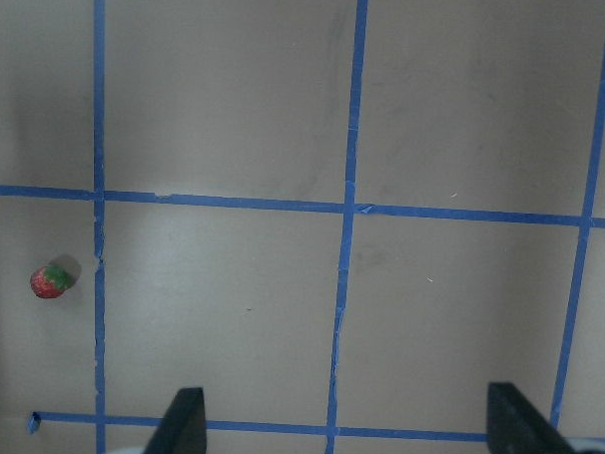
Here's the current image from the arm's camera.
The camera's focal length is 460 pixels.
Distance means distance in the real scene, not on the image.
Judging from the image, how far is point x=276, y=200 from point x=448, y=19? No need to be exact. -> That's roughly 233 mm.
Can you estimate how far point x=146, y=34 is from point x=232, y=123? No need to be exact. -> Just about 112 mm.
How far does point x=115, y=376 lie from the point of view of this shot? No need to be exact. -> Roughly 482 mm.
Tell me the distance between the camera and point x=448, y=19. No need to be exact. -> Approximately 427 mm.
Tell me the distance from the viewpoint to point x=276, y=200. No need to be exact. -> About 453 mm from the camera.
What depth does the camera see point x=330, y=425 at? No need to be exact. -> About 490 mm.
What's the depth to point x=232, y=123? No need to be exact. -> I'd say 442 mm.
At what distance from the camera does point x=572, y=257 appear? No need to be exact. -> About 462 mm from the camera.
